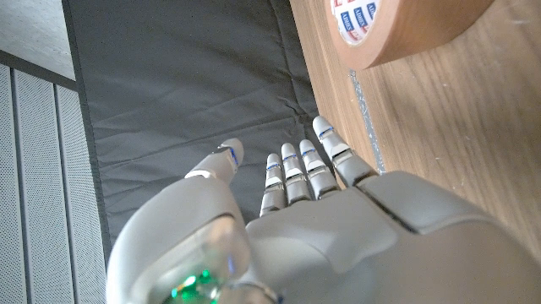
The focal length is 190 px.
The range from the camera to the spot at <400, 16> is 0.090 meters.
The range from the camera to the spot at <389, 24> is 0.095 meters.
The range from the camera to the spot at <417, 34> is 0.101 meters.
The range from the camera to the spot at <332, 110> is 0.405 meters.
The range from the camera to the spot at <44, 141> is 1.220 meters.
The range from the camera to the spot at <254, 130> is 0.599 meters.
